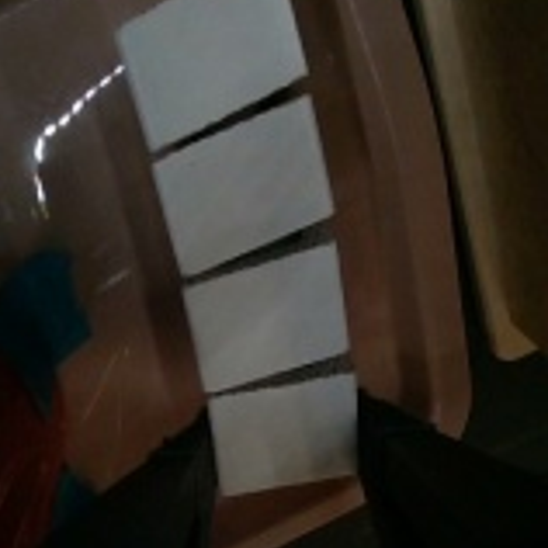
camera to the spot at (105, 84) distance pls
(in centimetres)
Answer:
About 15.0 centimetres from the camera.
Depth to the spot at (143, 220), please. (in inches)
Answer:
I'd say 6.1 inches.
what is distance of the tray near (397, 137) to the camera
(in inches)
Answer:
I'd say 6.1 inches.
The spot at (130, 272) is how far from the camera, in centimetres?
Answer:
It's roughly 15.9 centimetres from the lens.
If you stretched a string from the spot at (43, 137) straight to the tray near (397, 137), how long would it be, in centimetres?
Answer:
I get 9.7 centimetres.
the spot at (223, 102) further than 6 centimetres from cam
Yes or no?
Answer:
yes
